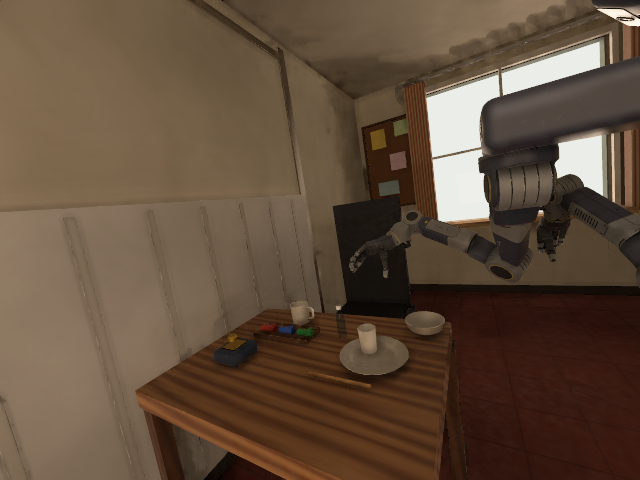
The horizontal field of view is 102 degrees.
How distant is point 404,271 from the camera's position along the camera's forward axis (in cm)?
183.2

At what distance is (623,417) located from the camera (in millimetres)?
1362

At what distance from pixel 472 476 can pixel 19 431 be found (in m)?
1.719

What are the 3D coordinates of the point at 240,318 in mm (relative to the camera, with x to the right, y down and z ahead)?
(-454, 448, 1484)

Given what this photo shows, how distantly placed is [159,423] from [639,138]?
3.824 m

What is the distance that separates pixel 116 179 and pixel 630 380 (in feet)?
9.812

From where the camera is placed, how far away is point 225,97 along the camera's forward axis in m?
1.612

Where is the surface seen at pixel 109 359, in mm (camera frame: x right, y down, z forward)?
(-764, 434, 944)

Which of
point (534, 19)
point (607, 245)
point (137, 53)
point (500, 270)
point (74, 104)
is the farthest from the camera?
point (607, 245)

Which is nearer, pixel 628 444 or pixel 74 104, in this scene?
pixel 74 104

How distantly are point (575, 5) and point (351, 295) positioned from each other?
3161 millimetres

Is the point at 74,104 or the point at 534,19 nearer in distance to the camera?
the point at 74,104

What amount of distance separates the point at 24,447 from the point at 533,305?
11.839ft

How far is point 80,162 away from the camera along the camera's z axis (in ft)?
3.218

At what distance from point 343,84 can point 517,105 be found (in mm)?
3122

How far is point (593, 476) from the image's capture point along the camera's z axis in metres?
1.124

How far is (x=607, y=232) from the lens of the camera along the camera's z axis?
604mm

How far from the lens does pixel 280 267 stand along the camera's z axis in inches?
71.50

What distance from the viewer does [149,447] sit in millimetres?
1039

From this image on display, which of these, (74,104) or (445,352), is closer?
(445,352)

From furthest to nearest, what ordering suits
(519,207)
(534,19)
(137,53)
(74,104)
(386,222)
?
(534,19), (386,222), (137,53), (74,104), (519,207)

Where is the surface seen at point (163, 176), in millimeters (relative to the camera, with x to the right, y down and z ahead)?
(-750, -304, 1246)

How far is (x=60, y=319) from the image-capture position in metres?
0.845
